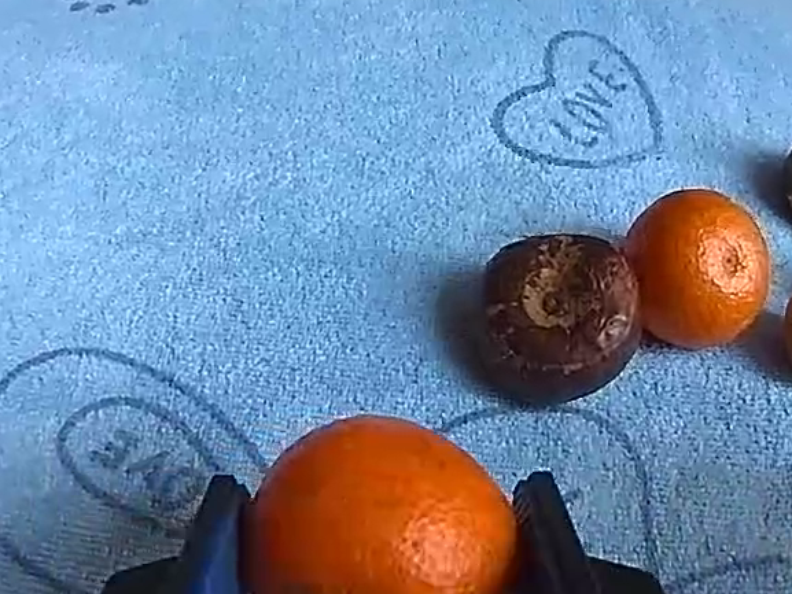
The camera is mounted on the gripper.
- Compare the depth of the blue towel-like cloth and the dark fruit at [562, 301]; which is closer to the camera?
- The dark fruit
- How far is the dark fruit at [562, 301] from the blue towel-like cloth at [157, 177]?
- 0.121 m
- How about the dark fruit at [562, 301], does it exceed 0.016 m across? Return a boolean.
- True
